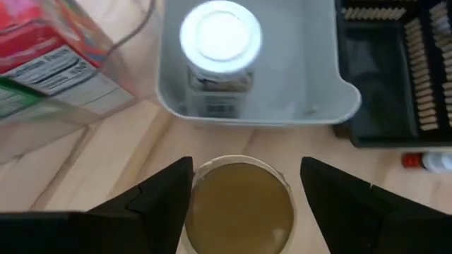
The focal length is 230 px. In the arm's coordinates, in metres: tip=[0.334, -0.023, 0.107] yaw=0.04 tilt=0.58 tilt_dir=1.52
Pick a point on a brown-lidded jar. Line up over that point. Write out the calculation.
Brown-lidded jar: pixel (241, 208)
Spot straight below the gripper: (247, 169)
Gap right in the image ≈ -0.004 m
Gap up in the image ≈ -0.019 m
Image right, in the arm's axes = (cos(yaw), sin(yaw)) = (cos(0.04), sin(0.04)) = (0.999, 0.040)
Image up, in the arm's axes = (-sin(yaw), cos(yaw)) = (-0.040, 0.999)
Move = gap right * image right + gap up * image up = -0.004 * (0.999, 0.040) + (-0.019) * (-0.040, 0.999) = (-0.003, -0.019) m
New position = tip + move = (0.334, -0.023) + (-0.003, -0.019) = (0.331, -0.042) m
Distance to move = sqrt((-0.003)^2 + (-0.019)^2) = 0.019 m
Lined up before the move (within 0.02 m)? 0.019 < 0.02, so yes
